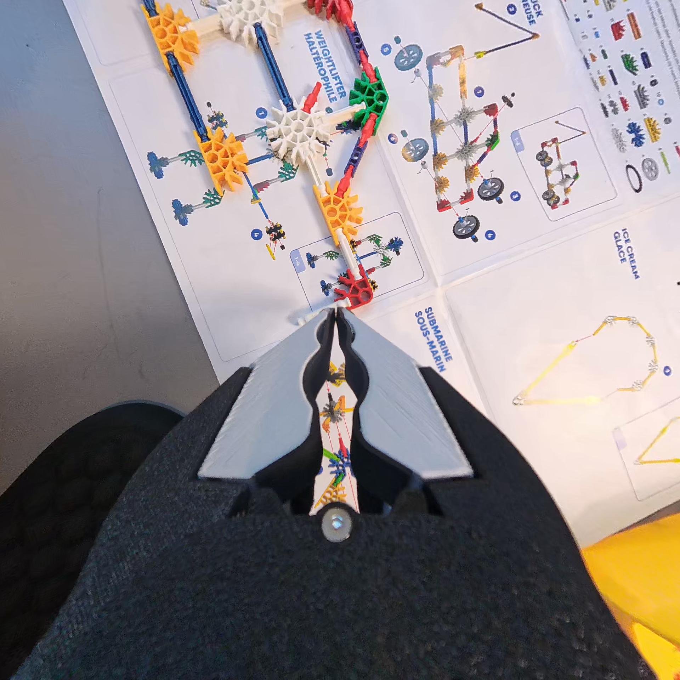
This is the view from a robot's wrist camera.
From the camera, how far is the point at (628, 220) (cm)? 19.1 centimetres
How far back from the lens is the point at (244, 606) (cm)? 4.2 centimetres
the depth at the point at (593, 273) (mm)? 188 millimetres
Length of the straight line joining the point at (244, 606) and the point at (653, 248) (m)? 0.287 metres
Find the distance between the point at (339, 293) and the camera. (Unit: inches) 6.8 inches
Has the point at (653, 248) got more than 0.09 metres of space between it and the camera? yes
